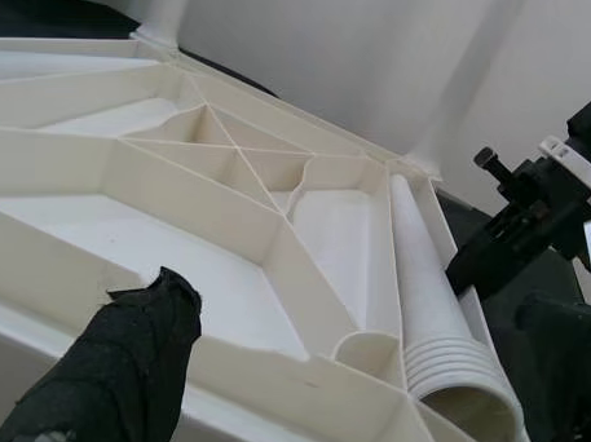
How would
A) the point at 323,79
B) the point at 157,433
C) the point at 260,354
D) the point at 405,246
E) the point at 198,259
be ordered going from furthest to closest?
the point at 323,79
the point at 405,246
the point at 198,259
the point at 260,354
the point at 157,433

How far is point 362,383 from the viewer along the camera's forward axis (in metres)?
0.171

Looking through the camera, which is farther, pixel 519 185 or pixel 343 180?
pixel 343 180

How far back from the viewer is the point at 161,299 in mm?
87

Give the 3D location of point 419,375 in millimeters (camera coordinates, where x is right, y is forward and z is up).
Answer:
(48, 200, -60)

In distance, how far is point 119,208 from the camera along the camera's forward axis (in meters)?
0.263

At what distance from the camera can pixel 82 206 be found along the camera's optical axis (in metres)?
0.249

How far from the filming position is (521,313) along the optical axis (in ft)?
0.321

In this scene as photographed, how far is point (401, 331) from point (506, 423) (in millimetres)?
60

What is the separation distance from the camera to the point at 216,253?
27.0cm

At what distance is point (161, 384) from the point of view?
3.19 inches

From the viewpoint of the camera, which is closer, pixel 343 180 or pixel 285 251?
pixel 285 251

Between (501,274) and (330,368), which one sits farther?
(501,274)

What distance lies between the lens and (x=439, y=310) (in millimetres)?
256

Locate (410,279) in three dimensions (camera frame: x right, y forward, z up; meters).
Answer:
(0.066, 0.296, -0.033)

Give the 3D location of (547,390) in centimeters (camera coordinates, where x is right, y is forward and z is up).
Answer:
(4.2, 8.4, -2.8)

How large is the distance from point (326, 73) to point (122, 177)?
0.596 metres

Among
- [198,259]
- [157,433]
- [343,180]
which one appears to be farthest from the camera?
[343,180]

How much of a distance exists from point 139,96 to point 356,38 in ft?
1.451

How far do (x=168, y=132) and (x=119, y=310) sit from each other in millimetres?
295

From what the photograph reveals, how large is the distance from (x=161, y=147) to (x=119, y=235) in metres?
0.067

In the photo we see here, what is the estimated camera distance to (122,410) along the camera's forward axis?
68 millimetres

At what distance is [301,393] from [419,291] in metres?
0.129
